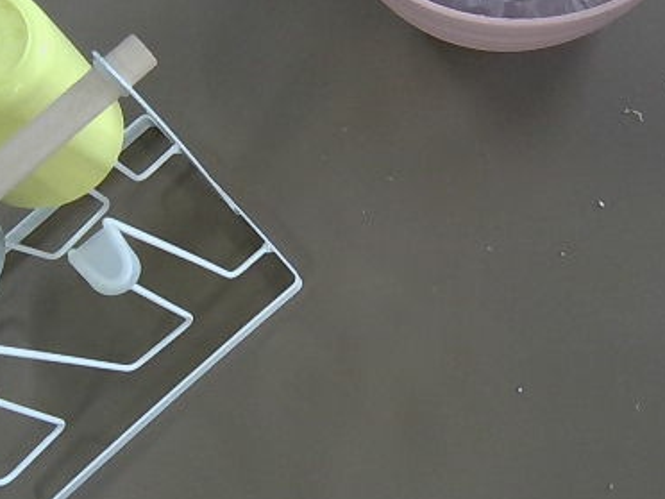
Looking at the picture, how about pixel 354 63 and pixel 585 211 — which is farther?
pixel 354 63

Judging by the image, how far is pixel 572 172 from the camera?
0.45 m

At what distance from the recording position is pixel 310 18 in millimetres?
482

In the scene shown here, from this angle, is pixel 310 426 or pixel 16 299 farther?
pixel 16 299

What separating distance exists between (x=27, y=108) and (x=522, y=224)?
25.4 cm

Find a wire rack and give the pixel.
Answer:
(20, 371)

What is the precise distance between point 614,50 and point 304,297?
220 millimetres

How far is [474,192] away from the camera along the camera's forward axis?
17.78 inches

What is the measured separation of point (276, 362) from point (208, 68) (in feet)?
0.56

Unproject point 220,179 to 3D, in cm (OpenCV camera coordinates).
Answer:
(-6.2, -3.8, 46.5)

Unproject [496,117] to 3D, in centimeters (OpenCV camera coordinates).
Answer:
(9.0, -7.3, 46.0)

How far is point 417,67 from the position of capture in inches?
18.54

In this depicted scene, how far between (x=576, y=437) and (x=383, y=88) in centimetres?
21.6

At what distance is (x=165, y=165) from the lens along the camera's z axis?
0.47 meters

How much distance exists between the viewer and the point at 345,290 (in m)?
0.45

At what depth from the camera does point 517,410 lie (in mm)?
424

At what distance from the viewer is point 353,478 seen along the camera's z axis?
1.387 ft

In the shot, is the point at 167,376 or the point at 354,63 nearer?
the point at 167,376
